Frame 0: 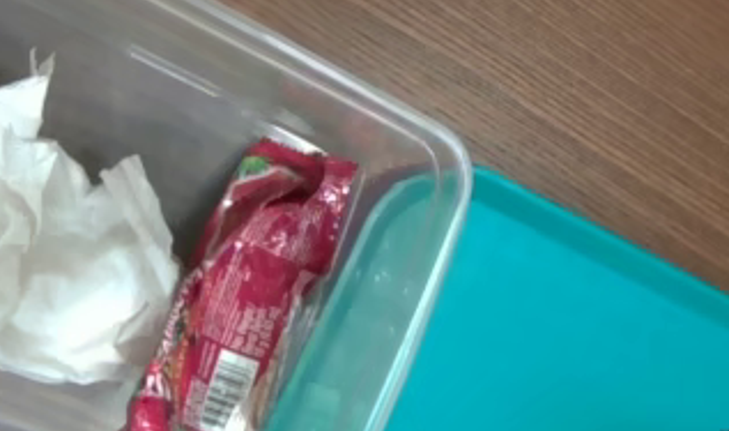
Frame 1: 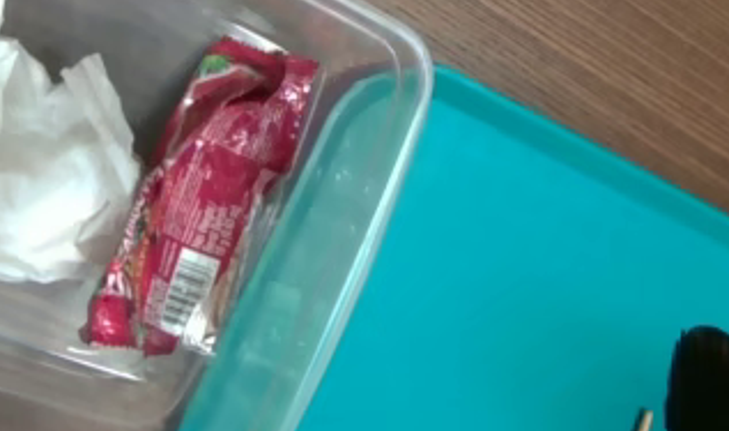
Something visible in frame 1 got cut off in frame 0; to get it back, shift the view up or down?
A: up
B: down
B
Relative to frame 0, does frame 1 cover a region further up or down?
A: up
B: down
B
